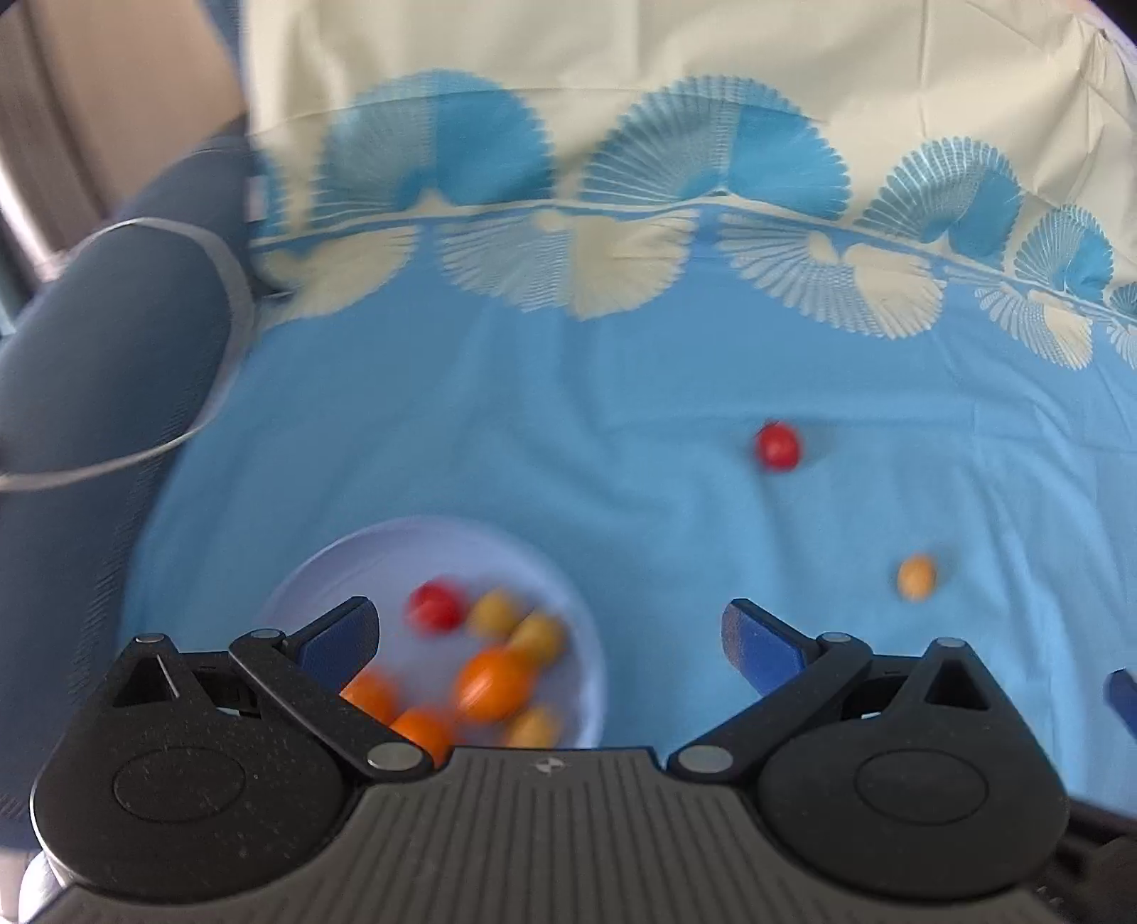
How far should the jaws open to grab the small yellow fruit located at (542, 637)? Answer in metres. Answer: 0.026 m.
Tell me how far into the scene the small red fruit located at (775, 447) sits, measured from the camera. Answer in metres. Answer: 0.324 m.
